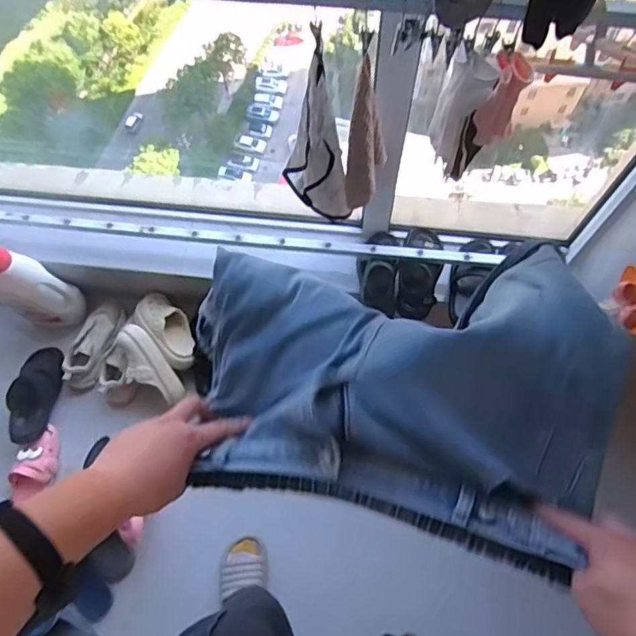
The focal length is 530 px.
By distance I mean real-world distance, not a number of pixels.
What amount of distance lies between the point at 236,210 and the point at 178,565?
1099 millimetres

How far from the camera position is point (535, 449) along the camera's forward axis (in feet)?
1.738

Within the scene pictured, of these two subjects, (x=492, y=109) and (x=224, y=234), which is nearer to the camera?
(x=492, y=109)

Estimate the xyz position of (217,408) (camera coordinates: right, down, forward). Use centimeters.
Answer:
(-12.3, 11.1, 64.9)

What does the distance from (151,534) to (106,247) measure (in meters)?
1.058

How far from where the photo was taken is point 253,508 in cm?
169.6

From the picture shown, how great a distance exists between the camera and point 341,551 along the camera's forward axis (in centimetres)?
163.7

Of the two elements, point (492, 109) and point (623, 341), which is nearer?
point (623, 341)

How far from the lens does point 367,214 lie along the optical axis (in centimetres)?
150.1

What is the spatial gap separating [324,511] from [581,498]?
1249 millimetres

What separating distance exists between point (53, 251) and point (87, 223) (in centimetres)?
57.2

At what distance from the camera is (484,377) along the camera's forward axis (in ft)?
1.705

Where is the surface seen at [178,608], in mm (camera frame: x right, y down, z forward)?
(-397, 827, 1514)

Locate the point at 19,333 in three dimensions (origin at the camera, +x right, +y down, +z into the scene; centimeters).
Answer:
(-103.2, 5.5, 183.7)

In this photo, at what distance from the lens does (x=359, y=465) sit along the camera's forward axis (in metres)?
0.536

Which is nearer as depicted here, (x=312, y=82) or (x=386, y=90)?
(x=312, y=82)

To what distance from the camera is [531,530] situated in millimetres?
495

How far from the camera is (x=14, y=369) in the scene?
5.850ft

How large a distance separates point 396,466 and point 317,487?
88 mm

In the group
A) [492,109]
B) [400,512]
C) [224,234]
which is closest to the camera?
[400,512]

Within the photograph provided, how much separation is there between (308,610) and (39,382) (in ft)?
3.485

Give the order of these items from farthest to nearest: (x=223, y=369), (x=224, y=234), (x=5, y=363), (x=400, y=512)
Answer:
(x=5, y=363), (x=224, y=234), (x=223, y=369), (x=400, y=512)

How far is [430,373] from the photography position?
0.533m
